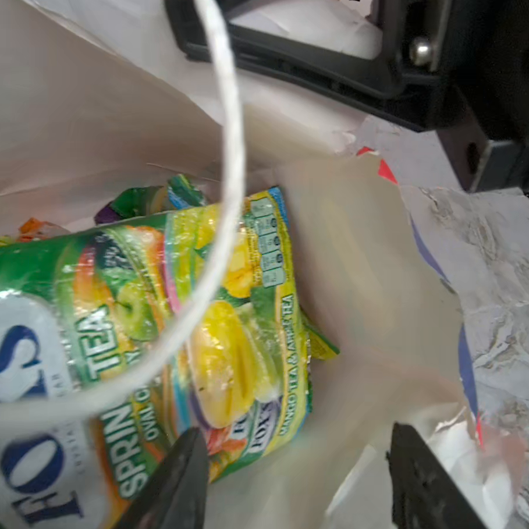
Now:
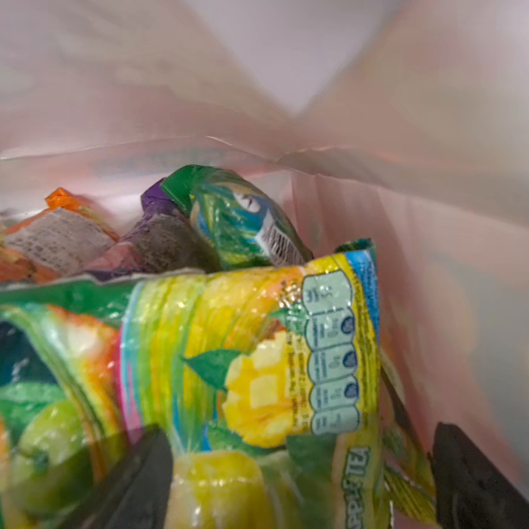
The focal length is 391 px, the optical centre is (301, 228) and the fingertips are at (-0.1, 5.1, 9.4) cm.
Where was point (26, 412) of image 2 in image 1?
[118, 283]
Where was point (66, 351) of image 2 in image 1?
[138, 247]
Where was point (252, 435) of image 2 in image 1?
[232, 288]
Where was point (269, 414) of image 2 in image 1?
[241, 274]
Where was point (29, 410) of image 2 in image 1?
[119, 282]
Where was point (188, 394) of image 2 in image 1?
[197, 271]
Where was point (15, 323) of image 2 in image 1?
[109, 235]
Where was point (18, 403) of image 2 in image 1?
[114, 278]
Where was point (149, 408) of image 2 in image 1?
[178, 281]
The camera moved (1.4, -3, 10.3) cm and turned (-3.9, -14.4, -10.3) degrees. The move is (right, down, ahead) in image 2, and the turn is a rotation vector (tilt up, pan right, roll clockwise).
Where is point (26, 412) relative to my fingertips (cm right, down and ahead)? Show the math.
Match in image 1: (118, 283)
Lens distortion: small
Without the rotation = (118, 283) rotated by (3.9, 14.4, 10.3) degrees = (224, 230)
Shift in x = 224 - 26 = 198 px
Pixels from centre = 224 - 301 = -77 px
Depth = (focal length * move right - pixels from centre * move ahead) / shift = (391 * 1.4 - (-77) * 10.3) / 198 = (547.4 - (-793.1)) / 198 = 1340.5 / 198 = 6.8 cm
Right of the camera: about -4.8 cm
Down from the camera: about 3.0 cm
From the fingertips = (right, down, depth) - fingertips = (-4.8, 3.0, 6.8) - (-0.1, 5.1, 9.4) = (-4.7, -2.1, -2.6) cm
Between the fingers? no
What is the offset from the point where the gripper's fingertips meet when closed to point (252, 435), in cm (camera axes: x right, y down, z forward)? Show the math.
Match in image 1: (232, 288)
Lens distortion: small
Without the rotation = (232, 288) rotated by (3.9, 14.4, 10.3) degrees = (324, 256)
Shift in y = 256 - 435 = -179 px
Pixels from centre = 256 - 228 = 28 px
Depth = (focal length * move down - pixels from centre * move ahead) / shift = (391 * (-3) - 28 * 10.3) / (-179) = (-1173 - 288.4) / (-179) = -1461.4 / (-179) = 8.2 cm
Right of the camera: about -1.0 cm
Down from the camera: about 4.0 cm
From the fingertips = (right, down, depth) - fingertips = (-1.0, 4.0, 8.2) - (-0.1, 5.1, 9.4) = (-0.9, -1.1, -1.2) cm
Between the fingers? maybe
